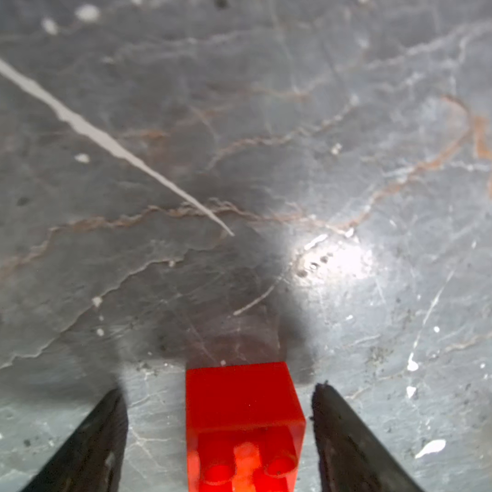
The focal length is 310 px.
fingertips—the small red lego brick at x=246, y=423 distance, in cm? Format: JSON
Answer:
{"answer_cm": 1.8}
